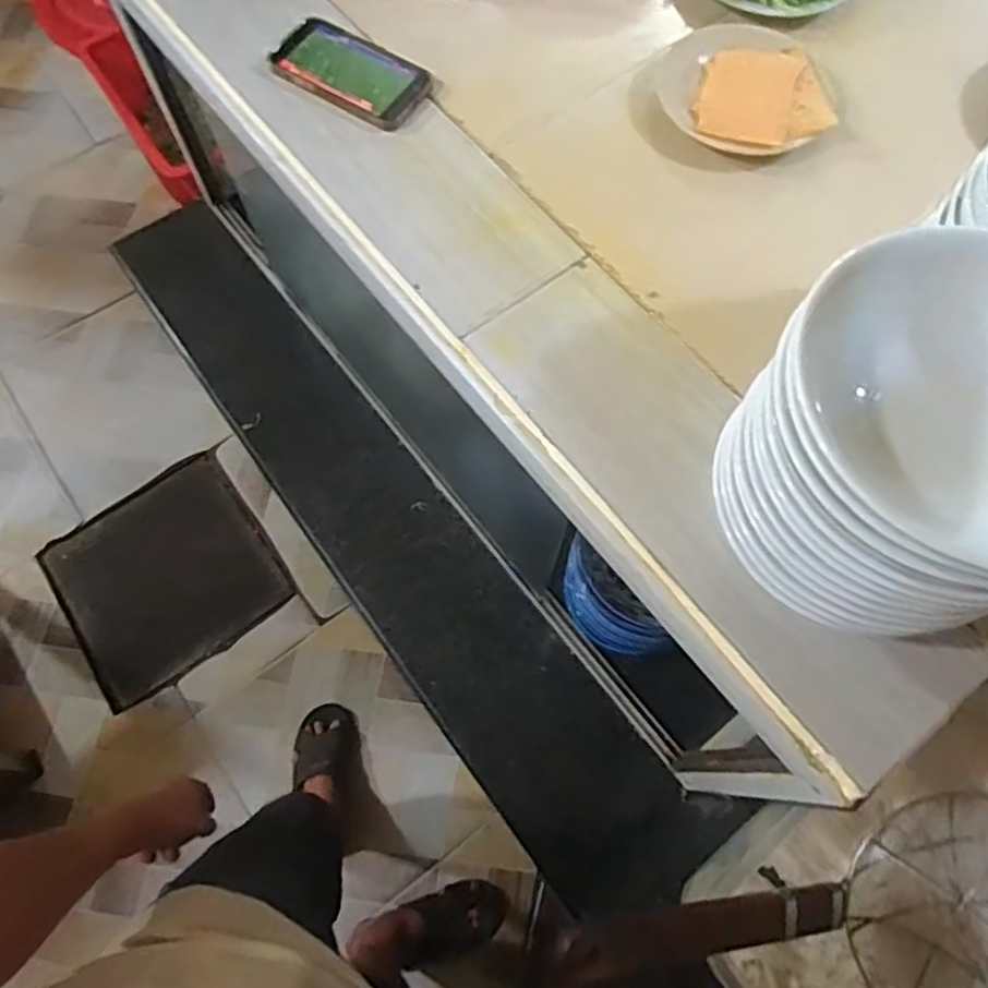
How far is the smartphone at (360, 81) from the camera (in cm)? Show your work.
Edge pixels: (285, 37), (419, 106)
Real span parallel to the image plane ≈ 15.3 cm
Apparent span = √((419 - 285)² + (106 - 37)²) = 151 px
Focal length ≈ 700 px
Distance = focal length · real span / apparent span = 700 · 15.3 / 151 = 70.9 cm
